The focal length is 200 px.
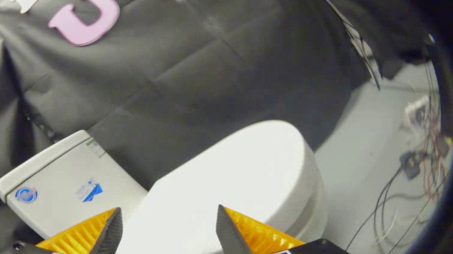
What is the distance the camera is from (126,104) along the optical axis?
0.64 m

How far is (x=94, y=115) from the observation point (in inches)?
24.49

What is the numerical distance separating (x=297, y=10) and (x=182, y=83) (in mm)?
648

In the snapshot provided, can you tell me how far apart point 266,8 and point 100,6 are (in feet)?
2.16

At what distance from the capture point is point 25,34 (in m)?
0.46

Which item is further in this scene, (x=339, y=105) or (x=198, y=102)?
(x=339, y=105)

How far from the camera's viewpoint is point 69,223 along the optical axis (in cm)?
25.7

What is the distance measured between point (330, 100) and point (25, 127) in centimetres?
129.1

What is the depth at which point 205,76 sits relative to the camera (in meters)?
0.67

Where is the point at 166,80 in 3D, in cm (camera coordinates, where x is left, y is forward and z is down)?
(20.4, 64.7, -19.1)

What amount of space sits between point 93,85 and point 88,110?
11.0 cm

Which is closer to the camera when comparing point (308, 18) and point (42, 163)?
point (42, 163)

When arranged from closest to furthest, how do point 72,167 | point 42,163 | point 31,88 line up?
point 42,163 < point 72,167 < point 31,88

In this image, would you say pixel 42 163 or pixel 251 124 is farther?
pixel 251 124

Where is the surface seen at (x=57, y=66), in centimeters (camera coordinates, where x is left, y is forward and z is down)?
(66.1, 54.9, -30.6)

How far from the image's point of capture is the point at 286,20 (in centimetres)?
68.0

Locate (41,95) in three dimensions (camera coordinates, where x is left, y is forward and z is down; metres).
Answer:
(0.756, 0.546, -0.175)

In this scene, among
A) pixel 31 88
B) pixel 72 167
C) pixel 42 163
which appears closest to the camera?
pixel 42 163

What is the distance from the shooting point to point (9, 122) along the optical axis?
1.279ft

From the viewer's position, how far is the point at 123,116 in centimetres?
64.7

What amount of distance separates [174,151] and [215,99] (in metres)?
0.27

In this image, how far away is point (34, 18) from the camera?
17.75 inches

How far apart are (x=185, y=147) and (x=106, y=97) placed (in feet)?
1.20
